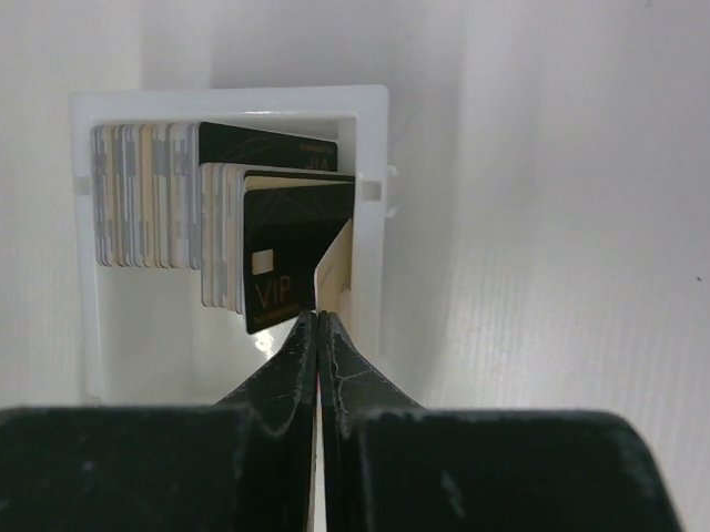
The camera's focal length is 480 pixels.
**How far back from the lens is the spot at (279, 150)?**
Its depth is about 196 mm.

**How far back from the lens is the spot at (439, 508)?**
Its depth is about 31 mm.

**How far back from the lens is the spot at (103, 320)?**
Its depth is about 186 mm.

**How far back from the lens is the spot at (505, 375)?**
Its depth is about 248 mm.

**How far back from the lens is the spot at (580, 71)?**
Its depth is about 223 mm.

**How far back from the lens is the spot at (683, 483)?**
Its depth is about 246 mm.

